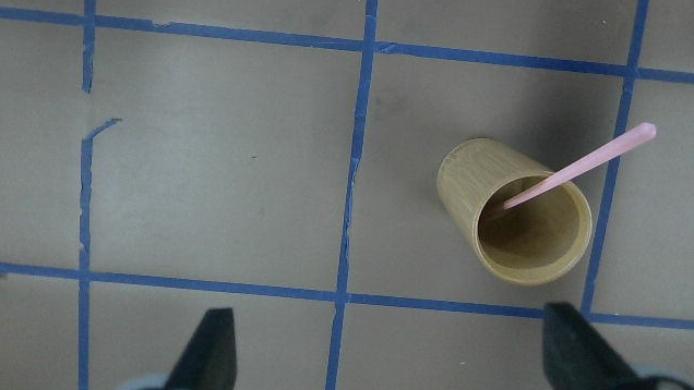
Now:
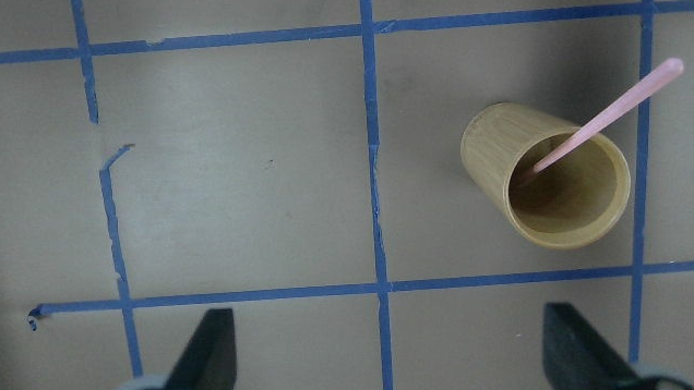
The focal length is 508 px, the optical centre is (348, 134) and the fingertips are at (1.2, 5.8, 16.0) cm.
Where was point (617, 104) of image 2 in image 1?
[591, 157]
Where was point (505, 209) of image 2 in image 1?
[472, 239]
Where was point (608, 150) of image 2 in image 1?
[575, 199]
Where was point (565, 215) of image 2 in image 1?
[526, 253]
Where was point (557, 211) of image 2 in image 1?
[519, 249]
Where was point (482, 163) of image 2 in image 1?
[457, 192]
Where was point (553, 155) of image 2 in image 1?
[524, 195]
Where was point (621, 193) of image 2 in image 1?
[581, 240]
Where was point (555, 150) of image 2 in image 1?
[527, 191]
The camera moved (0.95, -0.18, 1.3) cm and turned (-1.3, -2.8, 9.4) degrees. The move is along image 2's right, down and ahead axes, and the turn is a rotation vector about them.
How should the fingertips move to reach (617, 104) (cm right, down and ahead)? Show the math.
Same point in image 1: (591, 157)
Lens distortion: small
Without the rotation = (591, 157) rotated by (1.3, 2.8, -9.4) degrees = (622, 103)
Disparity in x = 622 - 617 = 5 px, too small to triangulate
Estimated depth ≈ 26.7 cm
Right of the camera = (x - centre x) * depth / focal length = (617 - 348) * 26.7 / 508 = 14.1 cm
Down from the camera = (y - centre y) * depth / focal length = (104 - 134) * 26.7 / 508 = -1.6 cm
From the fingertips = (right, down, depth) - fingertips = (14.1, -1.6, 26.7) - (1.2, 5.8, 16.0) = (12.9, -7.4, 10.7) cm
Is that point where the fingertips would close? no
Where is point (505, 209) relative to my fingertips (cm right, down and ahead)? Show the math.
Same point in image 1: (472, 239)
Lens distortion: small
Without the rotation = (472, 239) rotated by (1.3, 2.8, -9.4) degrees = (513, 205)
Disparity in x = 513 - 505 = 8 px, too small to triangulate
Estimated depth ≈ 33.4 cm
Right of the camera = (x - centre x) * depth / focal length = (505 - 348) * 33.4 / 508 = 10.3 cm
Down from the camera = (y - centre y) * depth / focal length = (209 - 134) * 33.4 / 508 = 4.9 cm
From the fingertips = (right, down, depth) - fingertips = (10.3, 4.9, 33.4) - (1.2, 5.8, 16.0) = (9.1, -0.9, 17.4) cm
Is that point where the fingertips would close? no
